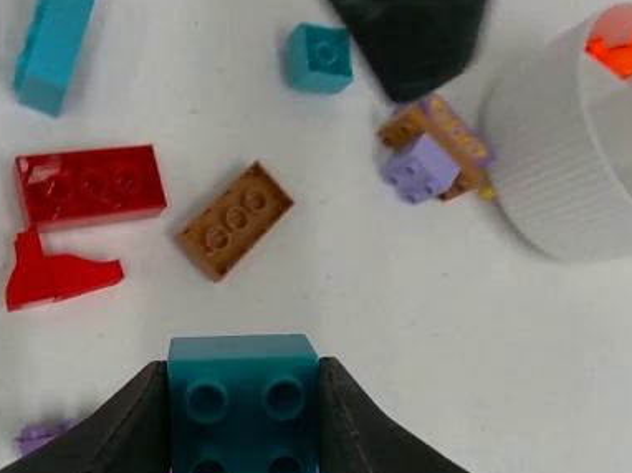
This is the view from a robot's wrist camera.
**With only leftward moves allowed in the camera's view, which of the orange lego at (x=624, y=50) or the small teal lego at (x=321, y=57) should be moved to close the gap between them?
A) the orange lego
B) the small teal lego**
A

**Pushing it away from the image centre, which direction does the purple lego at (x=422, y=167) go: left or right?
A) right
B) left**
A

**Is the dark teal two-by-two lego at (x=244, y=414)'s center x pixel coordinate greater than the orange lego at (x=624, y=50)'s?
A) no
B) yes**
A

**To place a cup beside the light blue brick at (x=58, y=14) on the side away from the small teal lego at (x=321, y=57), should it go left or right of the light blue brick at (x=58, y=14) in the image?
A) left
B) right**
A

**If the arm on the image's right takes whichever of the two is further right, which does it take, the purple lego at (x=422, y=167) or the light blue brick at (x=58, y=14)?
A) the purple lego
B) the light blue brick**
A

